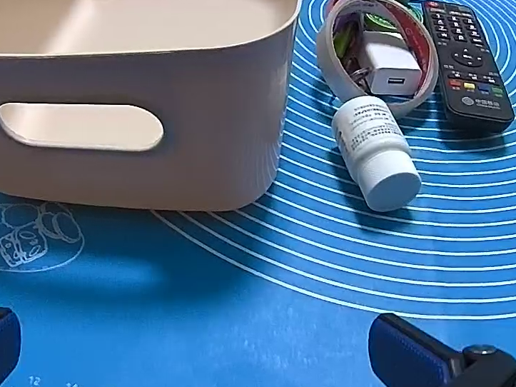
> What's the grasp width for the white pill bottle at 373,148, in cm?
~3.5 centimeters
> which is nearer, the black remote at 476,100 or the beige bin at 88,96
the beige bin
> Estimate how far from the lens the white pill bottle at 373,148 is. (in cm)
~27.1 centimeters
